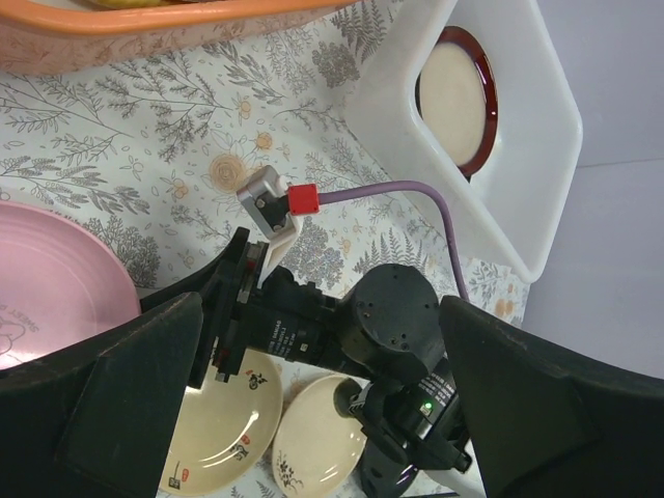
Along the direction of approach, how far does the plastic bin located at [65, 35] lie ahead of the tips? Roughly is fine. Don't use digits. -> ten centimetres
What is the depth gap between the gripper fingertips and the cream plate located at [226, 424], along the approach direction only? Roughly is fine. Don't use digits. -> five centimetres
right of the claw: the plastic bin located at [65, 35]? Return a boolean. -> false
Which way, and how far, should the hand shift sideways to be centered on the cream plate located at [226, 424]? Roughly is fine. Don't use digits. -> left: ten centimetres
